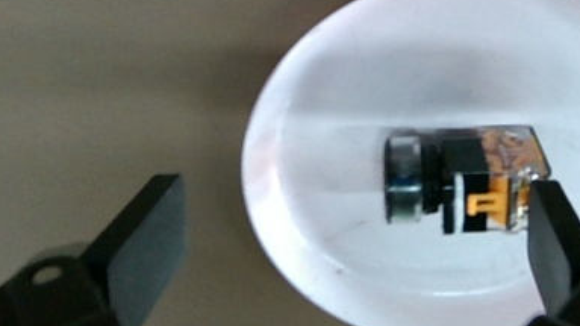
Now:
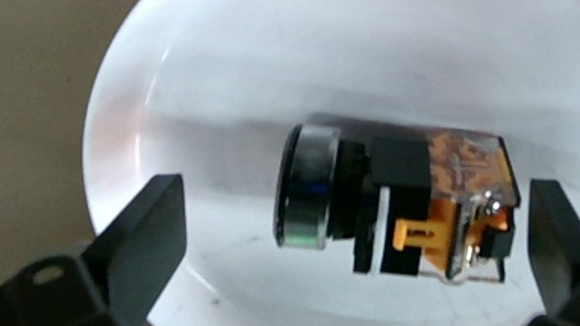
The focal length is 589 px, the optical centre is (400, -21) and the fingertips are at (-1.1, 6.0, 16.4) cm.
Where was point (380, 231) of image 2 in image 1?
[459, 204]
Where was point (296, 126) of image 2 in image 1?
[387, 138]
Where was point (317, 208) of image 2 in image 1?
[413, 194]
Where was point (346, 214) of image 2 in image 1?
[433, 196]
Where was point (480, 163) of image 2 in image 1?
[519, 148]
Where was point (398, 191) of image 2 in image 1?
[468, 177]
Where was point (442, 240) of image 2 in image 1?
[501, 204]
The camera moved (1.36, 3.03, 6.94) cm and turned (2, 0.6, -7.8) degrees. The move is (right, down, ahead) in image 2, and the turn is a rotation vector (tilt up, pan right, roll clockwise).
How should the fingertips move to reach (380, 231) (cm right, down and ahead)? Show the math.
In image 1: (459, 204)
Lens distortion: small
Without the rotation = (459, 204) rotated by (-2, -0.6, 7.8) degrees = (421, 233)
Parallax in x = 421 - 380 = 41 px
Pixels from centre = 421 - 400 = 21 px
Depth = (focal length · move right - pixels from centre · move ahead) / parallax = (589 · 1.36 - 21 · 6.94) / 41 = (801.04 - 145.74) / 41 = 655.3 / 41 = 16.0 cm
Right of the camera = (x - centre x) · depth / focal length = (380 - 400) · 16.0 / 589 = -0.5 cm
Down from the camera = (y - centre y) · depth / focal length = (231 - (-21)) · 16.0 / 589 = 6.8 cm
From the fingertips = (right, down, depth) - fingertips = (-0.5, 6.8, 16.0) - (-1.1, 6.0, 16.4) = (0.6, 0.8, -0.4) cm
Would the fingertips close on that exact spot? yes
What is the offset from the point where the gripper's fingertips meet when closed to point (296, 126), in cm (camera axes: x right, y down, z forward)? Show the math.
In image 1: (387, 138)
Lens distortion: small
Without the rotation = (387, 138) rotated by (-2, -0.6, 7.8) degrees = (358, 157)
Parallax in x = 358 - 296 = 62 px
Pixels from centre = 358 - 400 = -42 px
Depth = (focal length · move right - pixels from centre · move ahead) / parallax = (589 · 1.36 - (-42) · 6.94) / 62 = (801.04 - (-291.48)) / 62 = 1092.52 / 62 = 17.6 cm
Right of the camera = (x - centre x) · depth / focal length = (296 - 400) · 17.6 / 589 = -3.1 cm
Down from the camera = (y - centre y) · depth / focal length = (126 - (-21)) · 17.6 / 589 = 4.4 cm
From the fingertips = (right, down, depth) - fingertips = (-3.1, 4.4, 17.6) - (-1.1, 6.0, 16.4) = (-2.0, -1.6, 1.2) cm
Would the fingertips close on that exact spot? maybe
